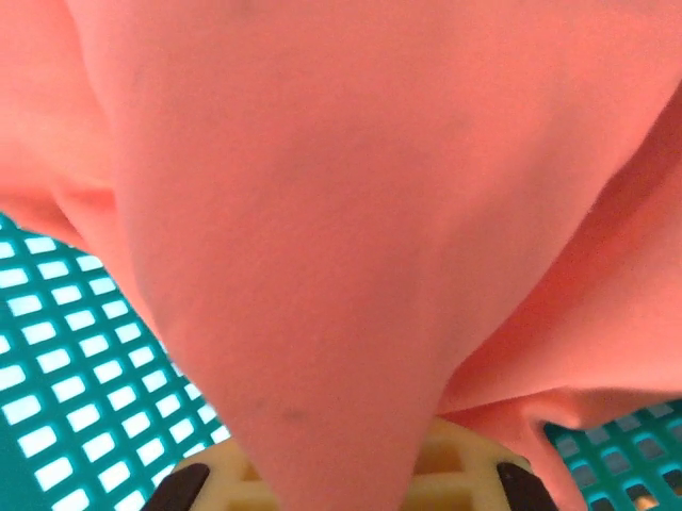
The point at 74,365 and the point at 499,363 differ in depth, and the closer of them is the point at 499,363.
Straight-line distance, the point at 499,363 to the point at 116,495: twelve centimetres.
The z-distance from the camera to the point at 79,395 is thirteen centimetres.
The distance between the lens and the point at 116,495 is twelve centimetres.
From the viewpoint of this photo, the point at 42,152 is thirteen centimetres away.
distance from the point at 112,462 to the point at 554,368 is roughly thirteen centimetres
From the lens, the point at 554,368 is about eleven centimetres away.
